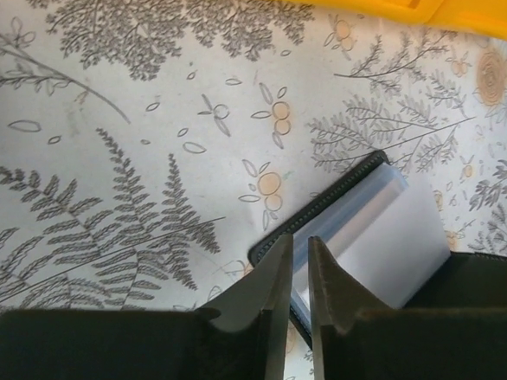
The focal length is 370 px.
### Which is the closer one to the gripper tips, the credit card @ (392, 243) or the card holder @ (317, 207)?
card holder

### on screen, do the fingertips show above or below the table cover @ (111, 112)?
below

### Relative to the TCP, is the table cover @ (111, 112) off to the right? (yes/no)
no

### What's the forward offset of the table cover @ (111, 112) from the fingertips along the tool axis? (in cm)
3.5

